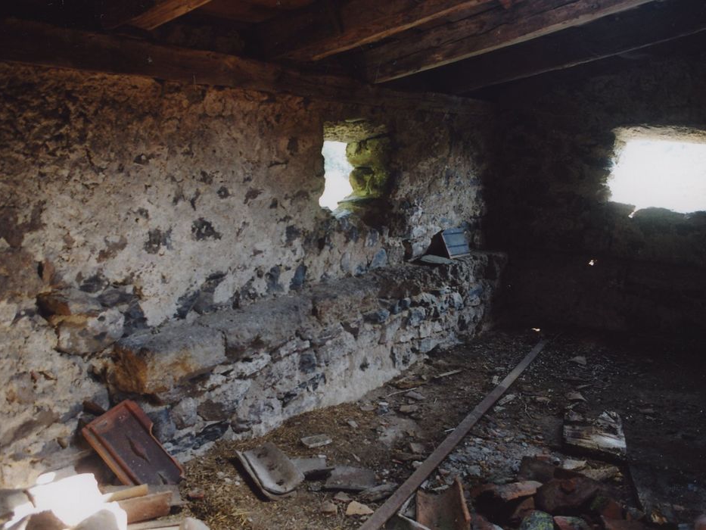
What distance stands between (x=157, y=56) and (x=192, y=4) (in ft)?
1.87

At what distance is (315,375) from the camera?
10.7 ft

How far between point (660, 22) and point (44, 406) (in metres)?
4.39

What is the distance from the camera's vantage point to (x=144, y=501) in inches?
84.2

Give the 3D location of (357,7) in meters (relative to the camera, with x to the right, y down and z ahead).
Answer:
(0.02, -1.25, 2.45)

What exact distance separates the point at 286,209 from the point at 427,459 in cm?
171

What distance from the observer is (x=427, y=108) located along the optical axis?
13.6ft

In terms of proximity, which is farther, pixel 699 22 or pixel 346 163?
pixel 346 163

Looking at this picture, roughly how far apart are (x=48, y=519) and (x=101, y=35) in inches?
77.0

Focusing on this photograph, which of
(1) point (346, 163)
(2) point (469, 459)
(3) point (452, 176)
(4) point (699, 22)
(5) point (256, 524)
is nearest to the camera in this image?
(5) point (256, 524)

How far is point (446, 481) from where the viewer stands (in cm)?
266

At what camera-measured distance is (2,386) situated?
2.12m

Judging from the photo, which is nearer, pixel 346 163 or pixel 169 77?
pixel 169 77

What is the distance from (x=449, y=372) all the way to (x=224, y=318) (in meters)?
2.06

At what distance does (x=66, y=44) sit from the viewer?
2124 mm

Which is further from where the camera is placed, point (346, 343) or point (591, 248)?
point (591, 248)

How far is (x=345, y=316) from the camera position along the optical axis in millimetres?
3399

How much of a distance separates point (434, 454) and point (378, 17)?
2.34 meters

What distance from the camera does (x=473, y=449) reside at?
2990 mm

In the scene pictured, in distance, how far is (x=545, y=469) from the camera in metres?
2.75

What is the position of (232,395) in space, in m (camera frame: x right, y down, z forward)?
(-0.66, 0.72, 2.77)

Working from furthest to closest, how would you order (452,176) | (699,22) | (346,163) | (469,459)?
(346,163)
(452,176)
(699,22)
(469,459)

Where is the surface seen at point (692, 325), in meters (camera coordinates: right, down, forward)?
(3.11, 0.55, 4.53)
